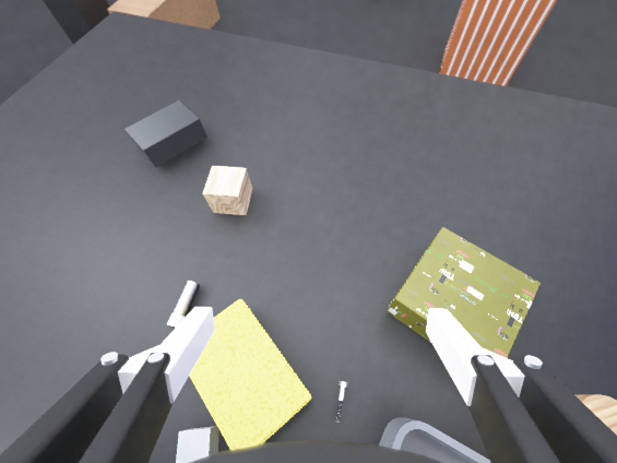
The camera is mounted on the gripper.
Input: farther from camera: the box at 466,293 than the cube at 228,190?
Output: no
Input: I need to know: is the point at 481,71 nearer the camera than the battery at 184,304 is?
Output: no
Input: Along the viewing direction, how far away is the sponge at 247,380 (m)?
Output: That's 0.261 m.
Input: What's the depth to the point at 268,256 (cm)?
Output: The depth is 36.1 cm.
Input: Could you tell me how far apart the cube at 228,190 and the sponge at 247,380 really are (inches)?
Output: Around 8.1 in, point to point.
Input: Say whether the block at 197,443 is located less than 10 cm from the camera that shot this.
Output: no
